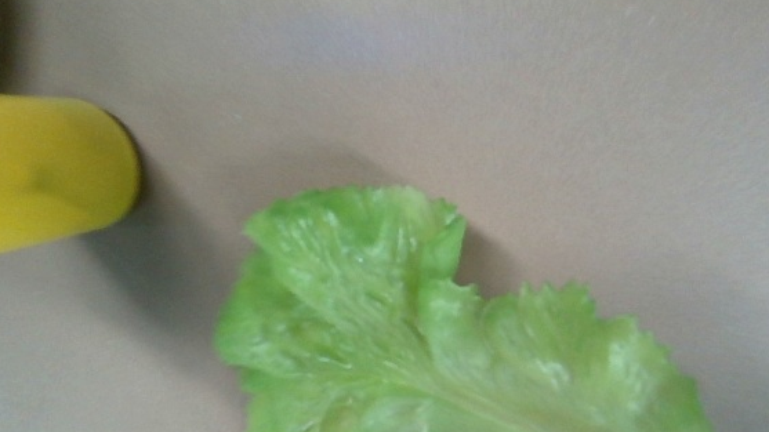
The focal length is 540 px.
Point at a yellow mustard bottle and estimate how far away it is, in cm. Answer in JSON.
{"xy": [29, 174], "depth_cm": 15.0}
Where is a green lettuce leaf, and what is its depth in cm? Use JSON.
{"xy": [465, 402], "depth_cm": 13.2}
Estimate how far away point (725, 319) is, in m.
0.177
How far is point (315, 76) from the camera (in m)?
0.177
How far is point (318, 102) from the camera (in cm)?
17.9
